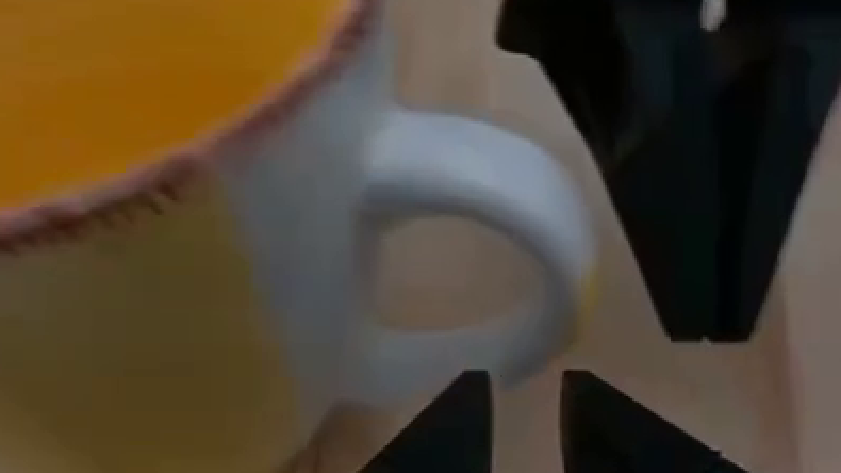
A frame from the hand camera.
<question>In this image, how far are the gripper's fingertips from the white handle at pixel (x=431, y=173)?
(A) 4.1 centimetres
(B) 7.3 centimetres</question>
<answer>A</answer>
